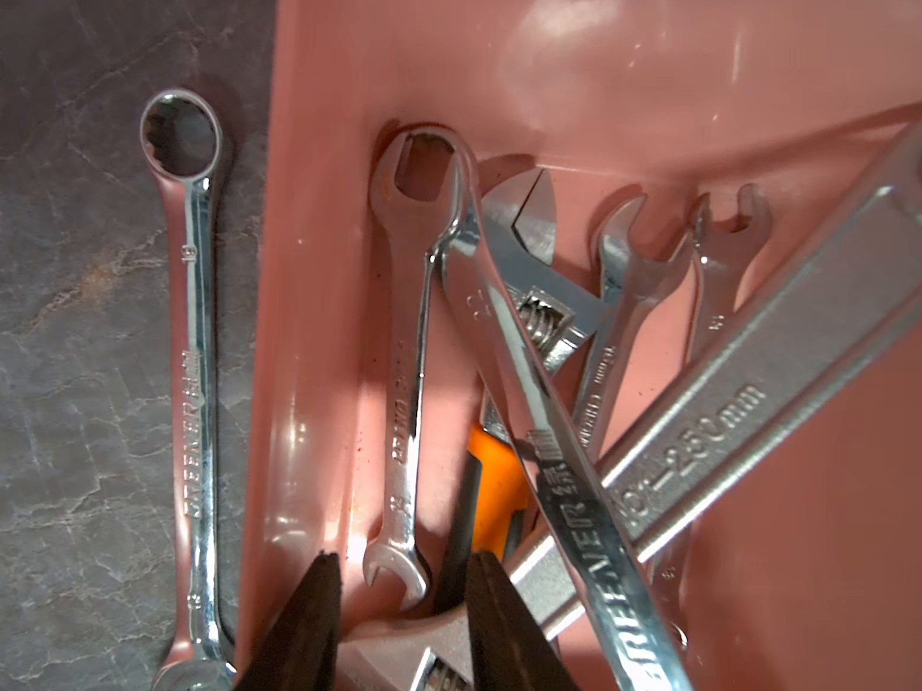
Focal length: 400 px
1. Project the fingertip-to-wrench located at 179,133 vector onto the approach axis: how long is it?
Approximately 98 millimetres.
2. Is the wrench located at 179,133 to your left, gripper-wise? Return a boolean.
True
